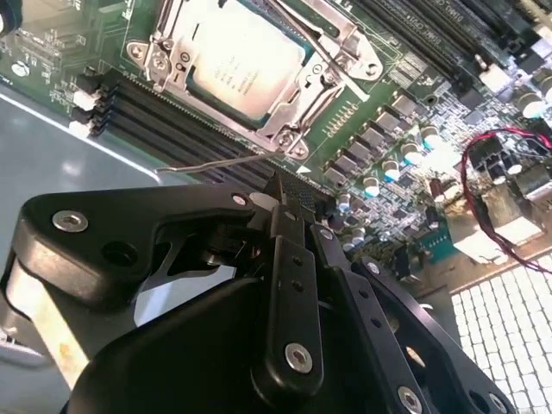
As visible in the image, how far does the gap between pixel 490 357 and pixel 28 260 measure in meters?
0.191

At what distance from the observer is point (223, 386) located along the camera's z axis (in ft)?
0.193

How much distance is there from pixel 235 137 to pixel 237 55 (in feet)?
0.155

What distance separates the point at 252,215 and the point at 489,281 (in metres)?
0.144

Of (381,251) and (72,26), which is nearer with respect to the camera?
(72,26)

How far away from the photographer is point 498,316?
16.9 centimetres

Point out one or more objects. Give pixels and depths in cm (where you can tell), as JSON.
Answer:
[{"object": "thin wire locking lever", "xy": [215, 163]}, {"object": "cpu cover", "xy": [159, 54], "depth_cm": 15.4}]

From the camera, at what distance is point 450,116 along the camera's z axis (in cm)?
15.9

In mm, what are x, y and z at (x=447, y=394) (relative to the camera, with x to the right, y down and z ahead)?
(42, 46, 82)

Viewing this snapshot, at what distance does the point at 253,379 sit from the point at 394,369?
3.0 cm

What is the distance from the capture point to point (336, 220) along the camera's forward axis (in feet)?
0.648

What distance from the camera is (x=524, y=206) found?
167mm

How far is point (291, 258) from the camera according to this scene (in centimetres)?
9.3

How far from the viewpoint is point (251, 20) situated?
137 mm

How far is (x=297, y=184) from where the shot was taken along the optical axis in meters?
0.155

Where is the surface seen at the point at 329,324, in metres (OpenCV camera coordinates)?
(0.014, 0.030, 0.085)

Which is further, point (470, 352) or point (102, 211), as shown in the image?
point (470, 352)

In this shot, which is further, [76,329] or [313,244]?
[313,244]
